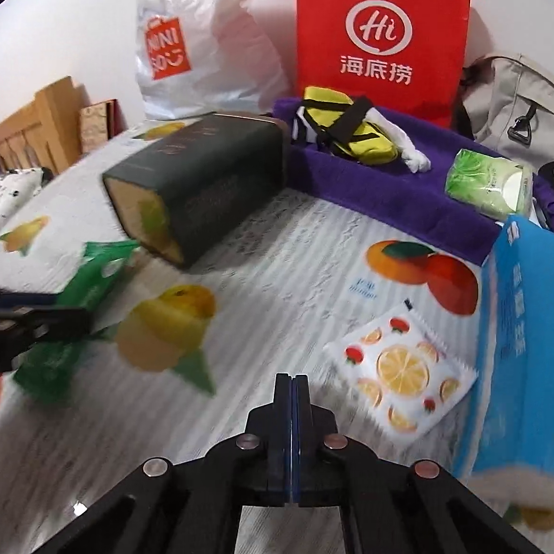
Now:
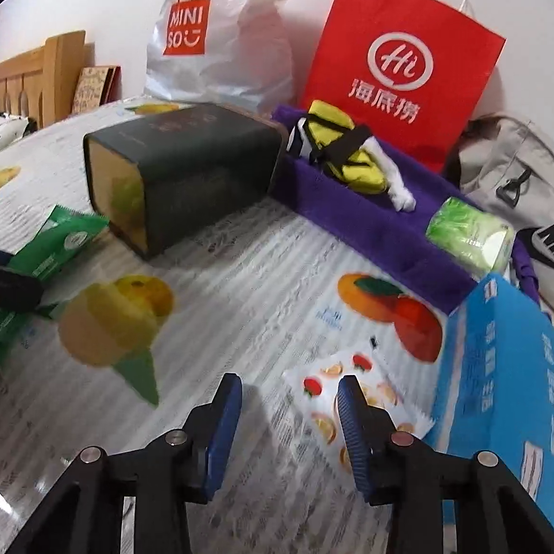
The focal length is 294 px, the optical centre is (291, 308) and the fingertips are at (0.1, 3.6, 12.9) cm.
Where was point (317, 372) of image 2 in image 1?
[357, 341]
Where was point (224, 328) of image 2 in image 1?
[265, 316]
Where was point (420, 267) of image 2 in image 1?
[444, 224]
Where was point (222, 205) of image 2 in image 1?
[241, 207]
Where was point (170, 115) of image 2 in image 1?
[174, 136]
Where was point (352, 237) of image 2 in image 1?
[373, 209]
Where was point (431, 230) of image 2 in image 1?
[450, 186]
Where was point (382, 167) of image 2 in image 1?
[389, 134]
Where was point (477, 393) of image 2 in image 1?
[511, 338]
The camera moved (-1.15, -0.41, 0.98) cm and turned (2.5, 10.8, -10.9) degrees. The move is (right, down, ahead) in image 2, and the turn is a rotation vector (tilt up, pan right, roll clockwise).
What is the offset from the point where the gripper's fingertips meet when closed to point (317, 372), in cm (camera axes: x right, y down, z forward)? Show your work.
Match in image 1: (357, 341)
Lens distortion: small
Without the rotation = (357, 341) rotated by (-2.5, -10.8, 10.9) degrees = (293, 360)
Parallax in x = 293 − 317 = -24 px
Pixels from centre = 293 − 291 = 2 px
Depth = (focal length × move right − pixels from centre × move ahead) / parallax = (294 × (-1.15) − 2 × 0.98) / (-24) = (-338.1 − 1.96) / (-24) = -340.06 / (-24) = 14.2 cm
Right of the camera = (x − centre x) × depth / focal length = (317 − 291) × 14.2 / 294 = 1.3 cm
Down from the camera = (y − centre y) × depth / focal length = (372 − 308) × 14.2 / 294 = 3.1 cm
Offset = (right, down, depth) − fingertips = (1.3, 3.1, 14.2) − (0.1, 3.6, 12.9) = (1.2, -0.5, 1.3) cm
If I closed now, would that point be between the fingertips? maybe
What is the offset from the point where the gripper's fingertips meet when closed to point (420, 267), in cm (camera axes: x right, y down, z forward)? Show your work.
Match in image 1: (444, 224)
Lens distortion: too large to triangulate
Depth by eye ≈ 19.5 cm
Right of the camera ≈ 9.3 cm
Down from the camera ≈ -2.9 cm
Offset = (right, down, depth) − fingertips = (9.3, -2.9, 19.5) − (0.1, 3.6, 12.9) = (9.2, -6.5, 6.6) cm
If I closed now, would that point be between the fingertips? no
